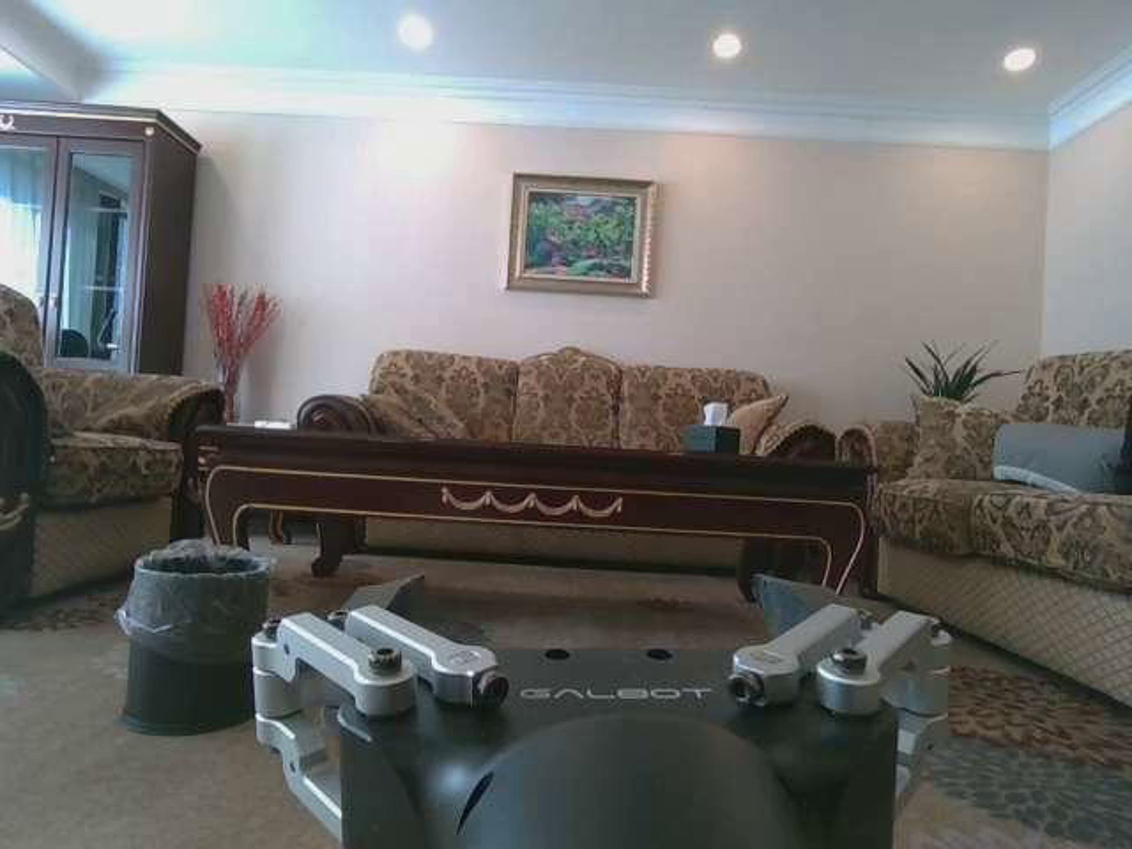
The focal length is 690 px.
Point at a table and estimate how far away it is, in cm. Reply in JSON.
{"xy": [533, 497], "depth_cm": 165.7}
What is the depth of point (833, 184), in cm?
365.4
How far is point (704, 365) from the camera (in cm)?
364.1
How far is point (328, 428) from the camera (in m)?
2.601
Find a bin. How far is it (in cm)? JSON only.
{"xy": [197, 639], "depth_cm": 108.1}
